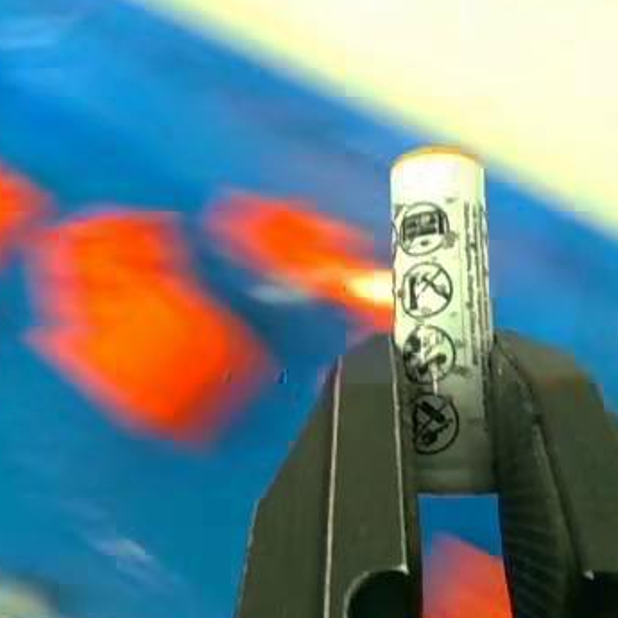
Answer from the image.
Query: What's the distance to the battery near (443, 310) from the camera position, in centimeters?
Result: 9.4 centimeters
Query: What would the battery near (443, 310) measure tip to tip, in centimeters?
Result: 4.9 centimeters
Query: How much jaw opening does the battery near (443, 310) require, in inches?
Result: 0.5 inches
